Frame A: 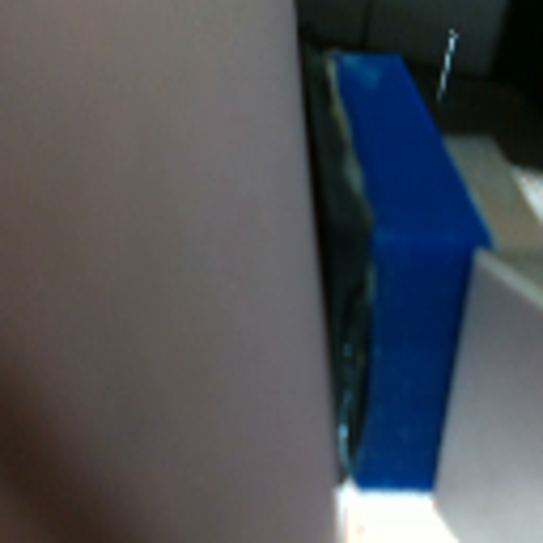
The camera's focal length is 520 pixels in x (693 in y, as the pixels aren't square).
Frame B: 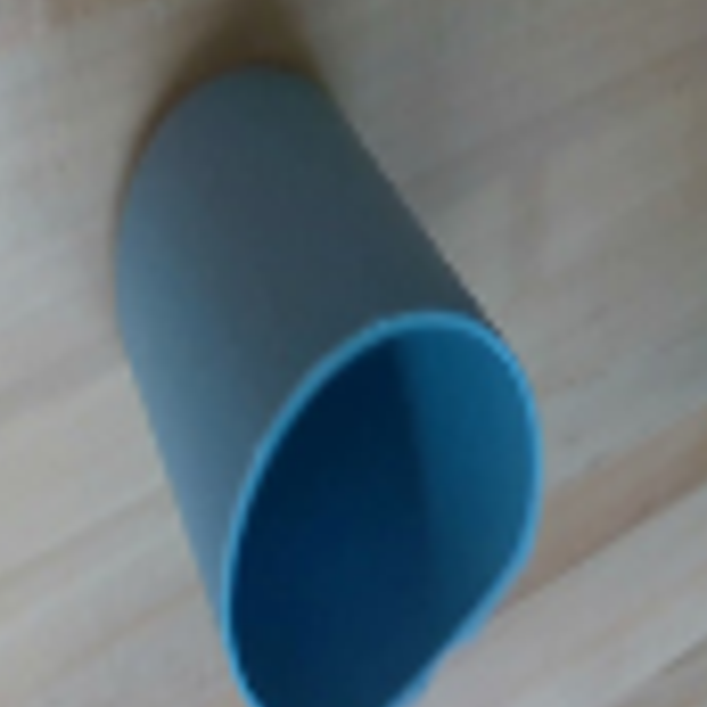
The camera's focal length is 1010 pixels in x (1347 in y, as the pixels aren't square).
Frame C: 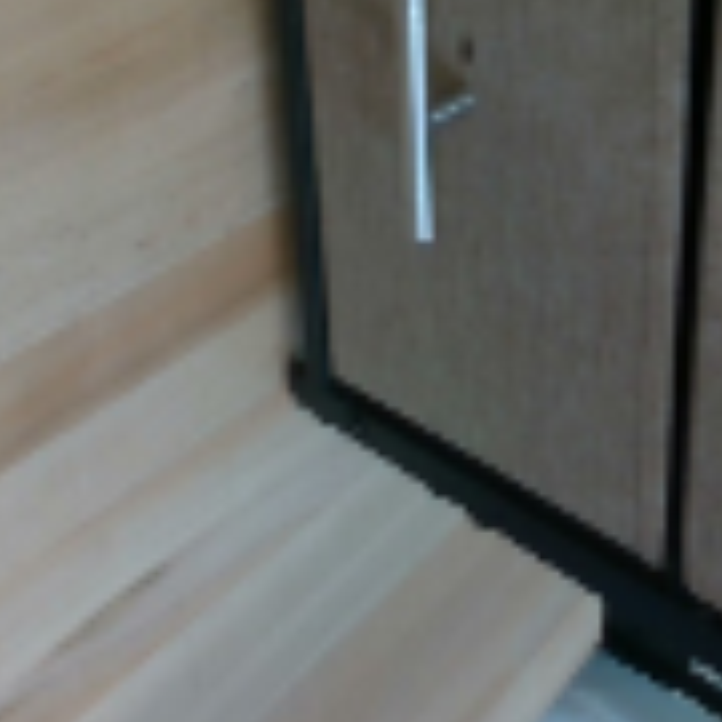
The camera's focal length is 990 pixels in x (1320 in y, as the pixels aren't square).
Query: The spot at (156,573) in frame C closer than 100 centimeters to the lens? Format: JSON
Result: {"answer": true}
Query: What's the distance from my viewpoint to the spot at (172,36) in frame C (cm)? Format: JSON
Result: {"answer_cm": 46.4}
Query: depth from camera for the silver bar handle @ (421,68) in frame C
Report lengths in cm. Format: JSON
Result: {"answer_cm": 40.7}
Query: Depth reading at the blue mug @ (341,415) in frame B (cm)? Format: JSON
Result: {"answer_cm": 29.6}
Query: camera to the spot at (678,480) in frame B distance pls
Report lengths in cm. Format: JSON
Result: {"answer_cm": 42.5}
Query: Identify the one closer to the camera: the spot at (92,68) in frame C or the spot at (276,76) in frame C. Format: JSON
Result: {"answer": "spot at (92,68) in frame C"}
